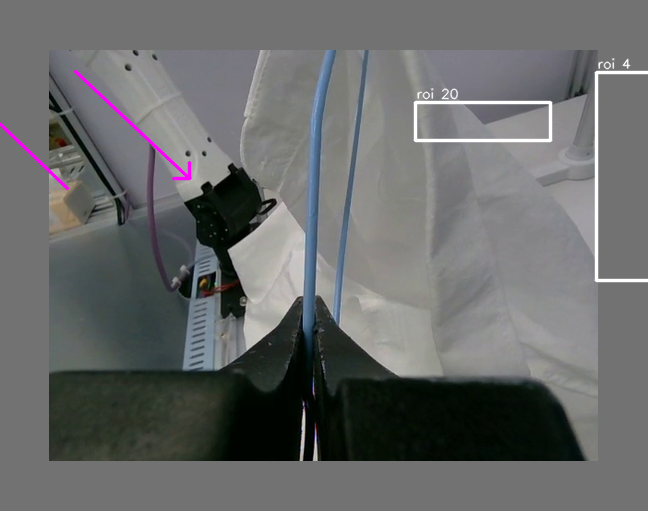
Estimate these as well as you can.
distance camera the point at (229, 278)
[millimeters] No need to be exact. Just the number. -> 515
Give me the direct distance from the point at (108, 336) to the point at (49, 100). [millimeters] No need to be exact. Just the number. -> 427
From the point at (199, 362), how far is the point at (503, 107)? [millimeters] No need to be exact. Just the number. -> 802
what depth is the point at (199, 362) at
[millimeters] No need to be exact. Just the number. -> 425
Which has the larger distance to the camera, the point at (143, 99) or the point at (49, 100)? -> point at (49, 100)
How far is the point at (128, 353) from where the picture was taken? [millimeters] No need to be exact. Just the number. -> 458
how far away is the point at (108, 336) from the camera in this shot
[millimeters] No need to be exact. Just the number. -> 488
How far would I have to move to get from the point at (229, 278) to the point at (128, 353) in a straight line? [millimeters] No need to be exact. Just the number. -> 160
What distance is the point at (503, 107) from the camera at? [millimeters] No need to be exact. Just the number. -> 799
